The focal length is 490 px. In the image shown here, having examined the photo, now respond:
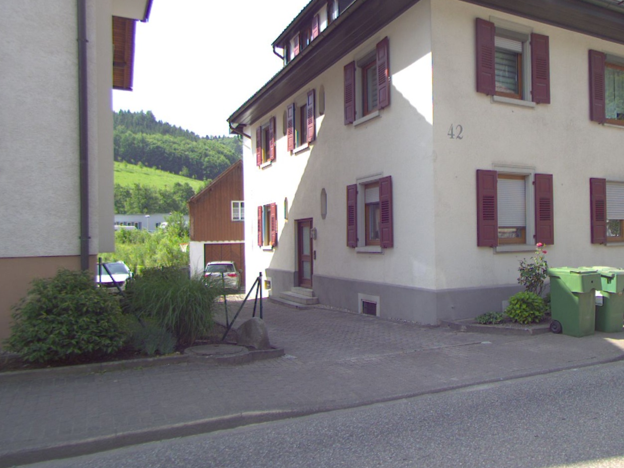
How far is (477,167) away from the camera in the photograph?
968 centimetres

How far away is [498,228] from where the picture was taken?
1052 cm

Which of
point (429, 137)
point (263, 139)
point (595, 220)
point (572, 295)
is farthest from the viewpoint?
point (263, 139)

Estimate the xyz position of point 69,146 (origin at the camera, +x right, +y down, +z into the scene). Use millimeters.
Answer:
(-3181, -1108, 6773)

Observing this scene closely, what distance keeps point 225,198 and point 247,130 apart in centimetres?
1000

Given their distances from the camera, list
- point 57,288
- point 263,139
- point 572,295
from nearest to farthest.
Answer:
point 57,288 < point 572,295 < point 263,139

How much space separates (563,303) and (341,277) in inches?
233

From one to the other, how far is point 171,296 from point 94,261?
1213 mm

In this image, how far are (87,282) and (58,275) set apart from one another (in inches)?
12.3

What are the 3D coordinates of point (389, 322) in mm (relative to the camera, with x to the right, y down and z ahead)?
(1570, 1714, 9754)

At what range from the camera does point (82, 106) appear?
6822mm

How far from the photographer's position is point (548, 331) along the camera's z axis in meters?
7.87

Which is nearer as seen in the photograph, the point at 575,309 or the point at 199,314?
the point at 199,314

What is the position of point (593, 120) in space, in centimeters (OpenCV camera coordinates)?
(676, -262, 1119)

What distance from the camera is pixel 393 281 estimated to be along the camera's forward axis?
10423mm

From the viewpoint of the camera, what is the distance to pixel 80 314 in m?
5.86

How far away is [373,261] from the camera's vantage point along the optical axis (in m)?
11.2

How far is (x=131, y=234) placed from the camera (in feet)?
249

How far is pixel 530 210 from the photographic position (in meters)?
10.3

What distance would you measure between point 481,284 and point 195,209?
72.9 feet

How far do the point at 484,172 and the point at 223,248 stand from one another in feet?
72.8

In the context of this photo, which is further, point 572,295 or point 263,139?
point 263,139
